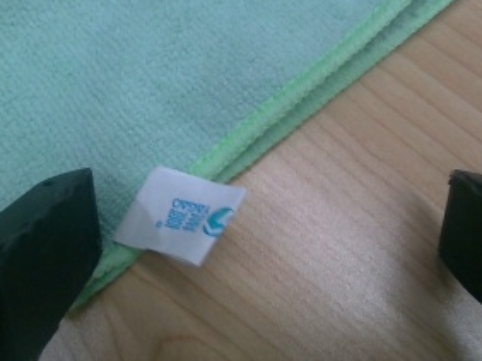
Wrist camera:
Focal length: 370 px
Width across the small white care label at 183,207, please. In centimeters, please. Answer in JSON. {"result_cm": 2.5}
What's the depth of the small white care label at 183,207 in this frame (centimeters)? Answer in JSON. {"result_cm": 10.0}
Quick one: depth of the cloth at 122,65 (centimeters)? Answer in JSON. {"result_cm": 12.0}
